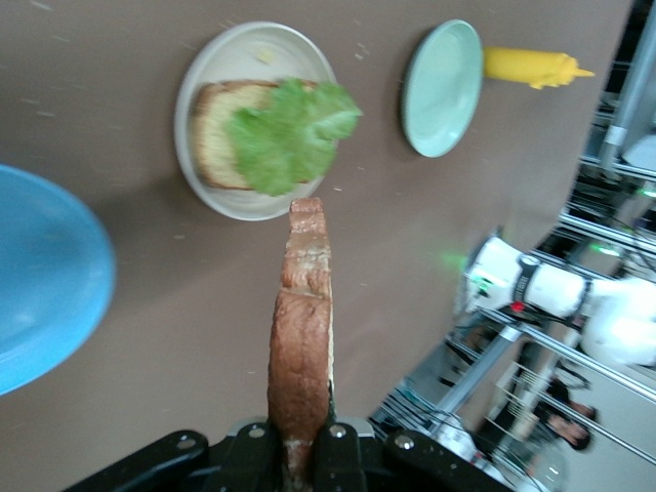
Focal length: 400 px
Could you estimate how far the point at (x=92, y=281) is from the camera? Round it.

14 inches.

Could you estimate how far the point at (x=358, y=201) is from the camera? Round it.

24 inches.

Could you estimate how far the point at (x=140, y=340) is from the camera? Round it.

17 inches.

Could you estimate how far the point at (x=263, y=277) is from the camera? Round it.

21 inches.

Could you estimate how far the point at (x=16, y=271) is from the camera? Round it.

12 inches.

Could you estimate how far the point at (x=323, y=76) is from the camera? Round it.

18 inches.

